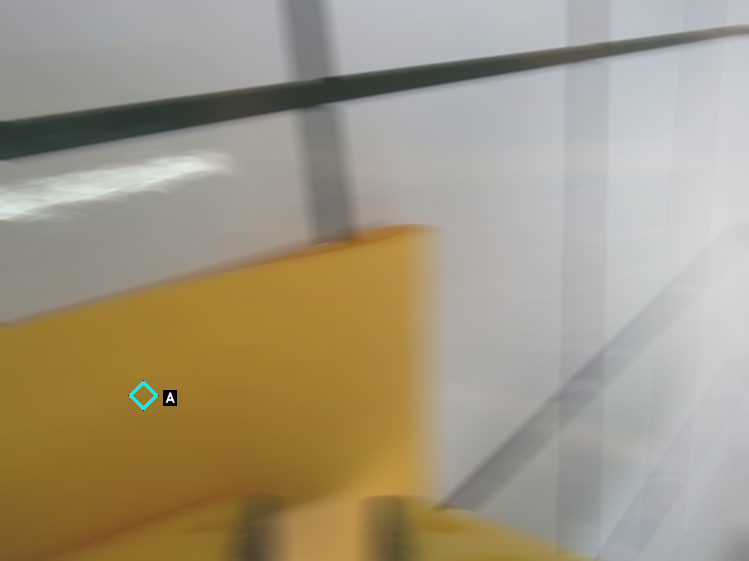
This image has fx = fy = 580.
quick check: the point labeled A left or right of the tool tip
left
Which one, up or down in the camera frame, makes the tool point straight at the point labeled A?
up
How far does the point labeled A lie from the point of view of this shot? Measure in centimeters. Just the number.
7.6
